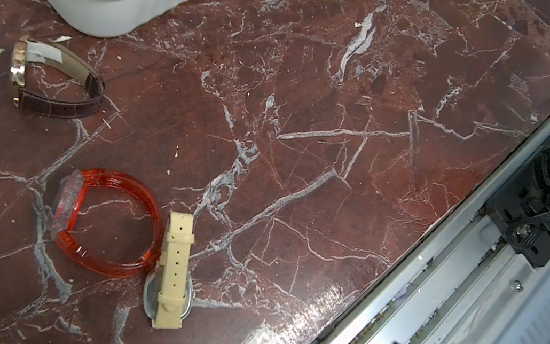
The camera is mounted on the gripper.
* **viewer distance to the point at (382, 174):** 359mm.
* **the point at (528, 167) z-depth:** 424mm.
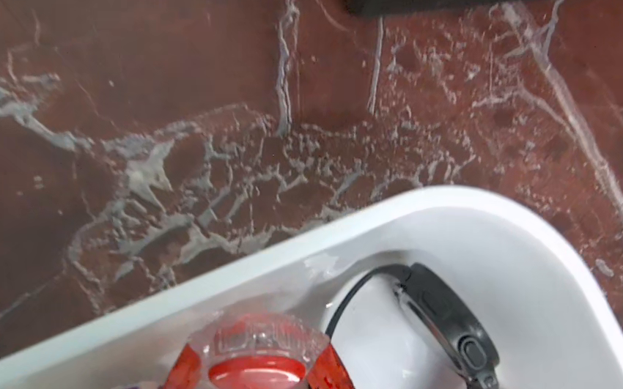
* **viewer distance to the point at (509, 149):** 234mm.
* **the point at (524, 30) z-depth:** 256mm.
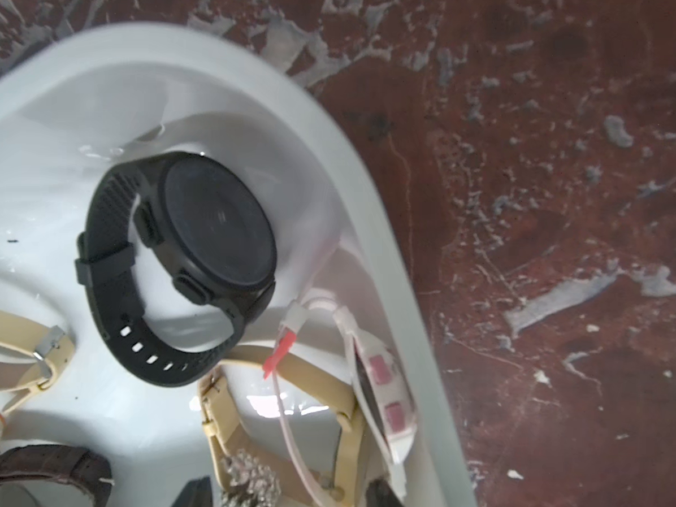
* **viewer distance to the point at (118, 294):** 134mm.
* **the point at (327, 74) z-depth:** 126mm.
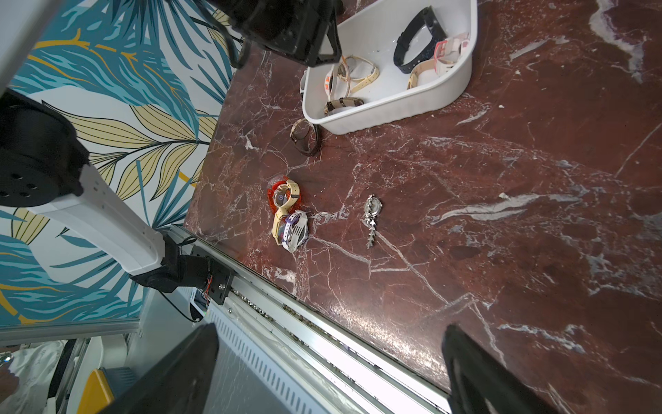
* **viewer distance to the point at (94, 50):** 573mm.
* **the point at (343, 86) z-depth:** 422mm.
